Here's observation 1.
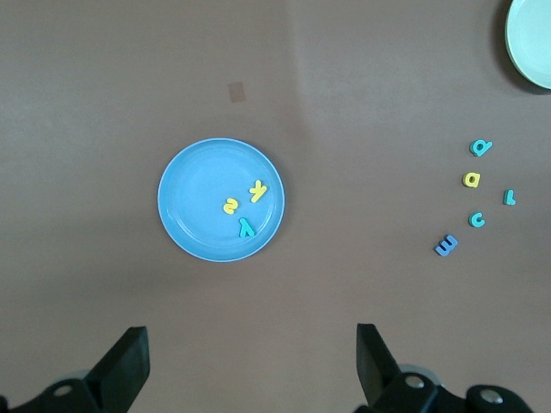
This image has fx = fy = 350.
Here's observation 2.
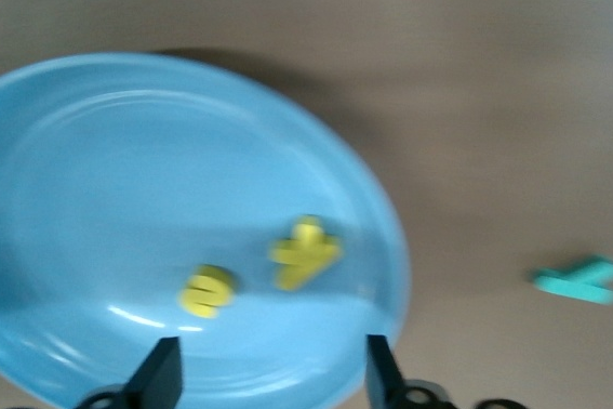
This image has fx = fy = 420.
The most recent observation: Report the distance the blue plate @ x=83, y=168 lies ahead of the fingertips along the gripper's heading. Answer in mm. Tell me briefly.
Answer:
11 mm from the fingertips.
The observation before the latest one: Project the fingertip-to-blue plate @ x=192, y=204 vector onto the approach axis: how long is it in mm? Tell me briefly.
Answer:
Something like 410 mm.
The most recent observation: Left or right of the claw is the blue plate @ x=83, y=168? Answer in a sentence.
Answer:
I'd say left.
